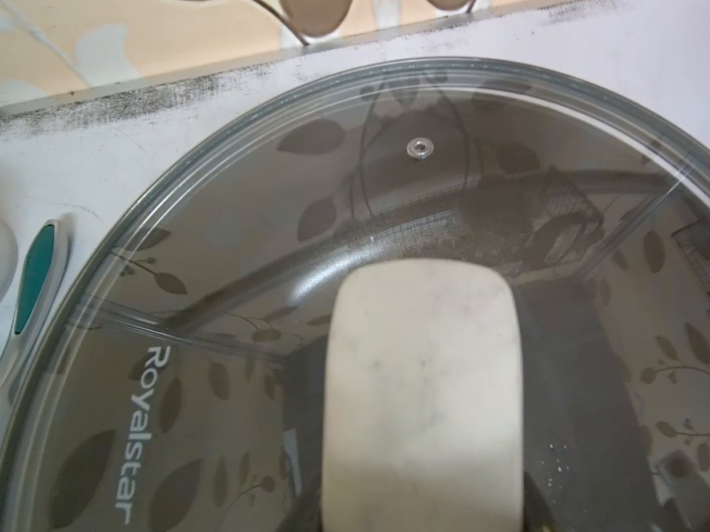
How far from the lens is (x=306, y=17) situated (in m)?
0.36

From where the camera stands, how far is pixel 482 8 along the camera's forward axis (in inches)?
14.16

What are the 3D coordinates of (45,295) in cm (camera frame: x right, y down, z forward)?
(-20.0, 1.9, 29.3)

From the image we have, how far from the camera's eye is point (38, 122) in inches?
14.30

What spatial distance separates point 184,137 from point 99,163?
0.214ft

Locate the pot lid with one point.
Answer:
[645,264]

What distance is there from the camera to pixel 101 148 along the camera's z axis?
1.127 ft

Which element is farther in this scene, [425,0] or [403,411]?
[425,0]

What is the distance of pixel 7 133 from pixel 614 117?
444 mm

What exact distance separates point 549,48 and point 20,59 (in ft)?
1.45

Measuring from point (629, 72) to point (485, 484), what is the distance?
0.36 metres

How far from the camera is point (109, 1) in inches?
13.14

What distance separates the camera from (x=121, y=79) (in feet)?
1.27

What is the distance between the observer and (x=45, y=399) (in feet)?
0.52

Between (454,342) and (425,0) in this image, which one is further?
(425,0)

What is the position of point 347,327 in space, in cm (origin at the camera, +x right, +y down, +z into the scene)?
(-0.1, 1.3, 8.5)

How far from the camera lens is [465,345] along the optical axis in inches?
3.16

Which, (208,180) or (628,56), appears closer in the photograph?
(208,180)
